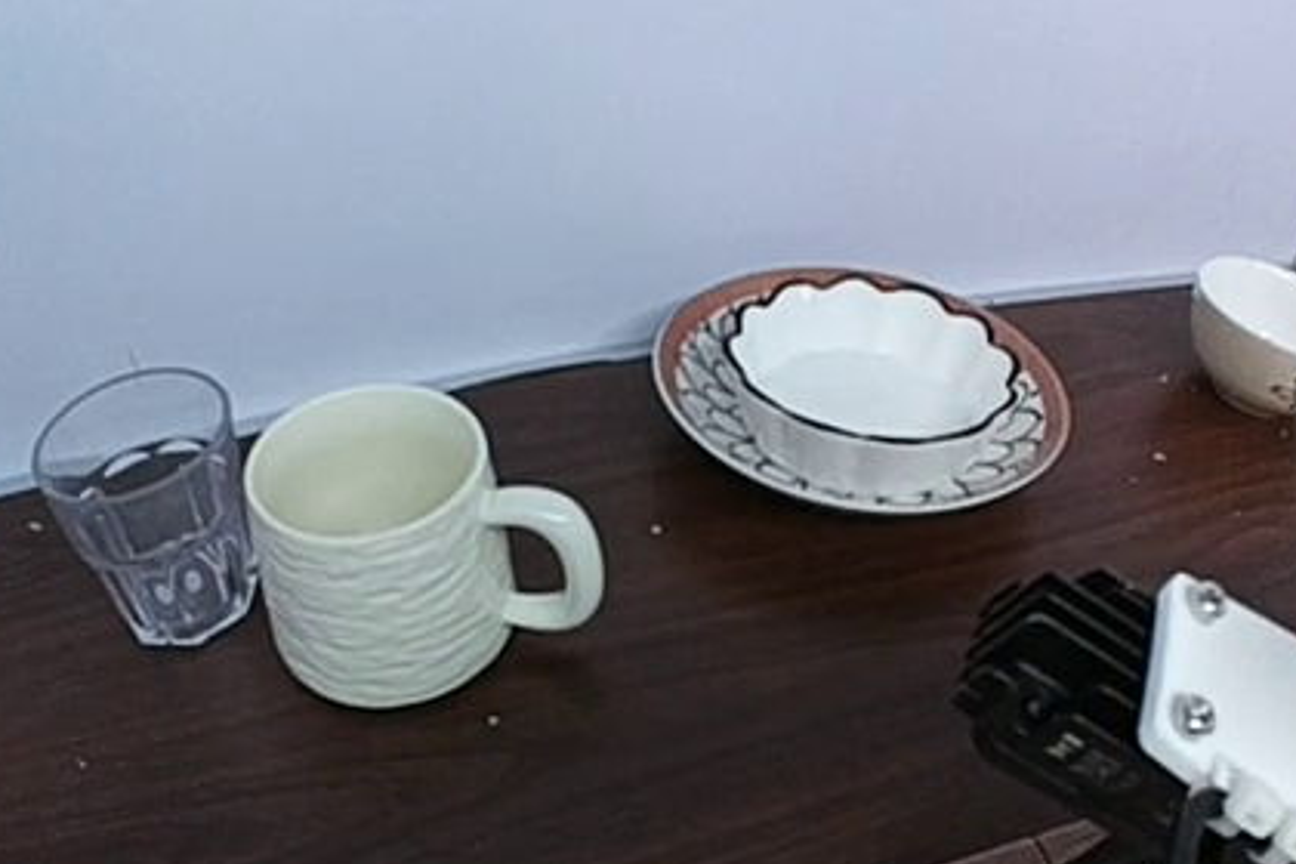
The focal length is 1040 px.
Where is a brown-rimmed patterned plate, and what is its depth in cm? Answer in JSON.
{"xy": [692, 371], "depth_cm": 50.0}
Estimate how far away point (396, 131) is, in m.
0.453
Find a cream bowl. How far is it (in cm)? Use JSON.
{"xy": [877, 387], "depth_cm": 52.2}
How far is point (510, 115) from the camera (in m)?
0.471
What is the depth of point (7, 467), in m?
0.470
